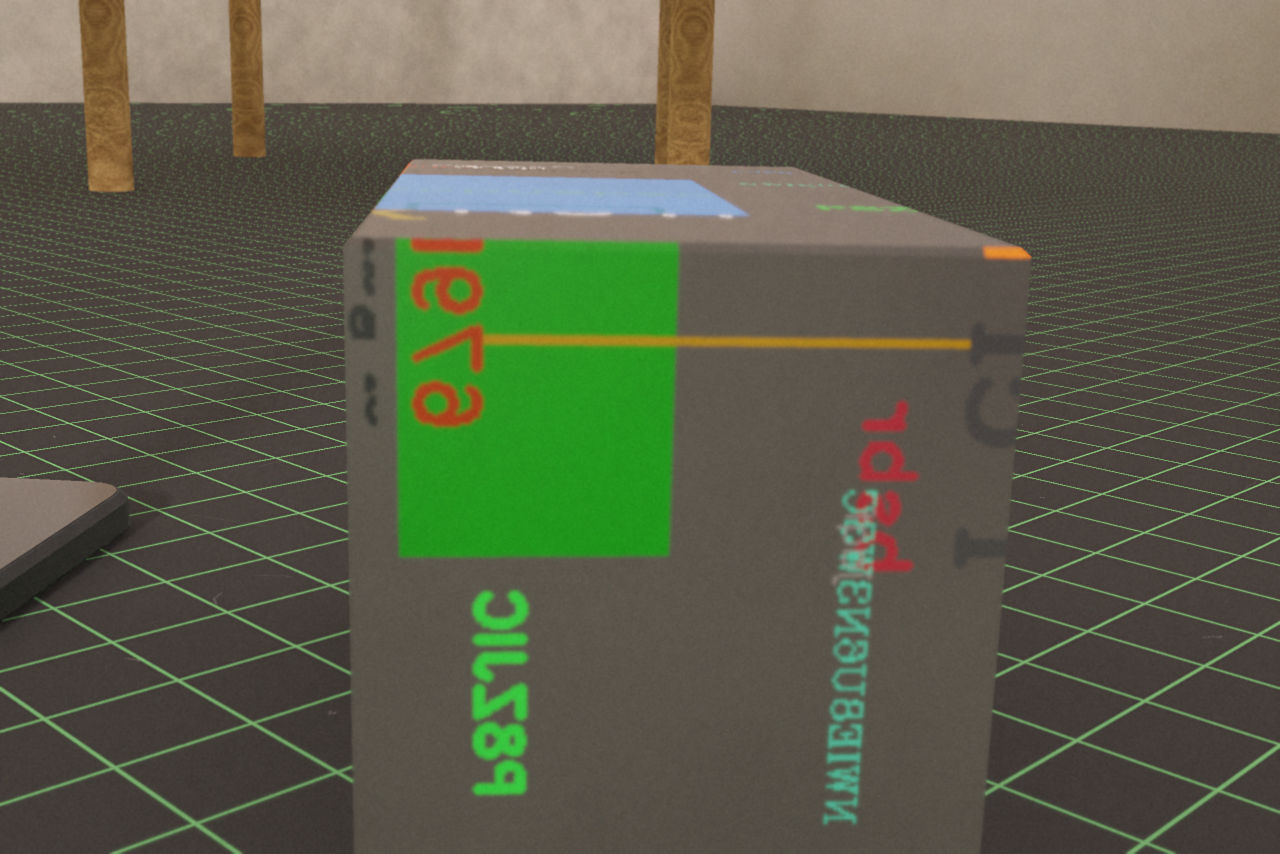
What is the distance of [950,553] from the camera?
149 mm

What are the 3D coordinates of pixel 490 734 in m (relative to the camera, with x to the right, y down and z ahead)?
(-0.015, 0.030, 0.148)

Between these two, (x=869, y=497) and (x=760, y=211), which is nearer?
(x=869, y=497)

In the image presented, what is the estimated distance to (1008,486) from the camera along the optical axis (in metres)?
0.147

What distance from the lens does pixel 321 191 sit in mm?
1036

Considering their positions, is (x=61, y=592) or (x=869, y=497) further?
(x=61, y=592)

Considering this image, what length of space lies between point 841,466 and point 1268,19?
9.477 ft

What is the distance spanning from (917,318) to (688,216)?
0.106 feet

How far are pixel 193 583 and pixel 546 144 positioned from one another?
1.479 meters

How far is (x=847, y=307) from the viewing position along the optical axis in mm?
142

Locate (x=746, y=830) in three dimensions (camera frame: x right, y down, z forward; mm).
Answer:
(11, 41, 153)

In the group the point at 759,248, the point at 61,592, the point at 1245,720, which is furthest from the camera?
the point at 61,592

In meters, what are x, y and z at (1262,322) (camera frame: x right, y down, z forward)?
(0.239, -0.040, 0.584)

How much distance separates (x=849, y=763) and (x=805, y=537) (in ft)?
0.080

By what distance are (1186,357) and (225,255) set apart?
420 millimetres

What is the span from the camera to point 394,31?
10.039 feet

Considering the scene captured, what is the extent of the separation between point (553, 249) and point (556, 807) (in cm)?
5.5

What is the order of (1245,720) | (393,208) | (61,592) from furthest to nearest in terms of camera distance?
1. (61,592)
2. (1245,720)
3. (393,208)

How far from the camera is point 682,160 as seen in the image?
0.992m

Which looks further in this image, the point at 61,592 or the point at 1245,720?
the point at 61,592

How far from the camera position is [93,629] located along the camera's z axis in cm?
24.3

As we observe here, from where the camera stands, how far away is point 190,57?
9.042 ft

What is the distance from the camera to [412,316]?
138mm
